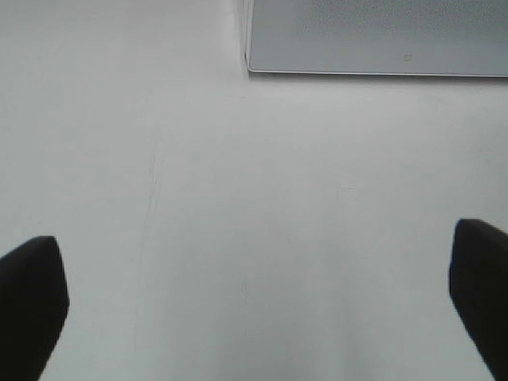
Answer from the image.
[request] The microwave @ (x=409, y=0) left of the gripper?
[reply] no
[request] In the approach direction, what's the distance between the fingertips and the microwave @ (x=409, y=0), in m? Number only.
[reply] 0.419
